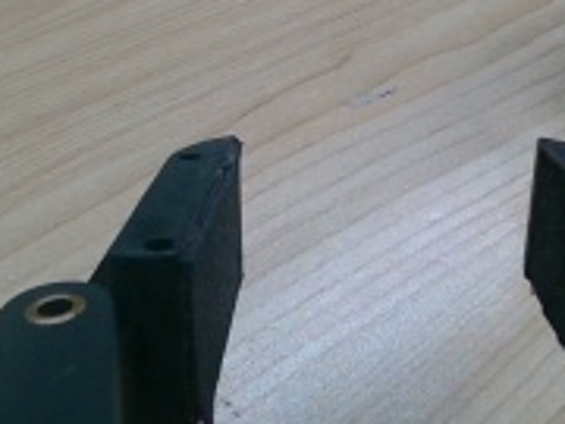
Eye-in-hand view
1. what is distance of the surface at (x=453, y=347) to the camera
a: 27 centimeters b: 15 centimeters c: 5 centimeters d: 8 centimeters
b
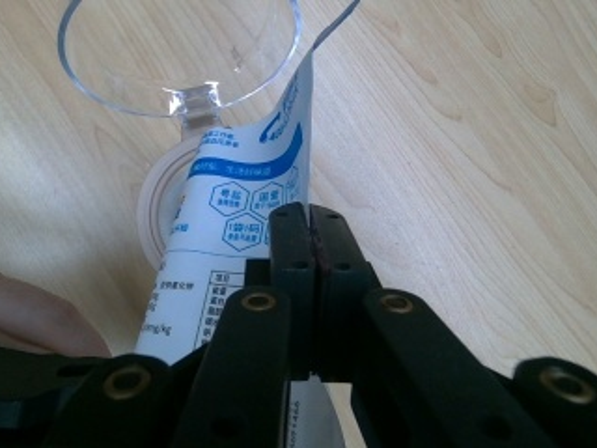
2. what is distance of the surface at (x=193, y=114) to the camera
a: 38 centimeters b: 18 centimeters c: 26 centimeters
b
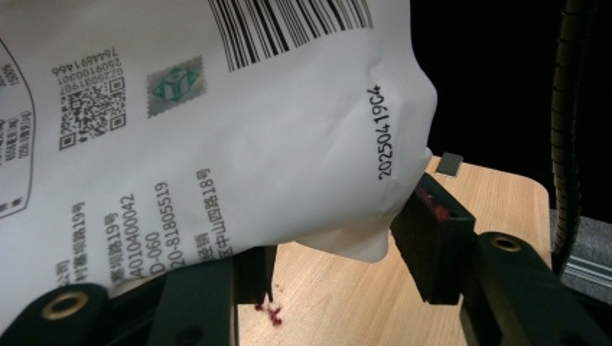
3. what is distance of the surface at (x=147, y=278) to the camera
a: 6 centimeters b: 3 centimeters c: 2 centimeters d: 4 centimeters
a
